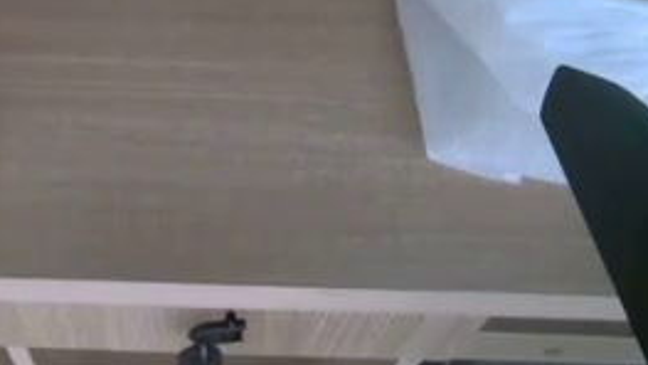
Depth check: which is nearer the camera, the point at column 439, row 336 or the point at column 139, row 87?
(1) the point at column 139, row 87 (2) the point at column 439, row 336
(1)
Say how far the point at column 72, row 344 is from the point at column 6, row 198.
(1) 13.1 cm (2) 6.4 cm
(1)
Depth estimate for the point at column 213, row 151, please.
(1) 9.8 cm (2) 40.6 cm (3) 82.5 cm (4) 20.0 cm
(2)
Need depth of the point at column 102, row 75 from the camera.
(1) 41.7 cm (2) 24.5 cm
(1)
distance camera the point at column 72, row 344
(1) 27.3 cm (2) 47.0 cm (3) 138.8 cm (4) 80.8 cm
(2)
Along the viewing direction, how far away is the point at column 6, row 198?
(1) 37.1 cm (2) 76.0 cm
(1)
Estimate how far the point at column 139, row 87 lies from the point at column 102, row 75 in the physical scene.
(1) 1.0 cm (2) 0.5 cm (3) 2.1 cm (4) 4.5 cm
(3)
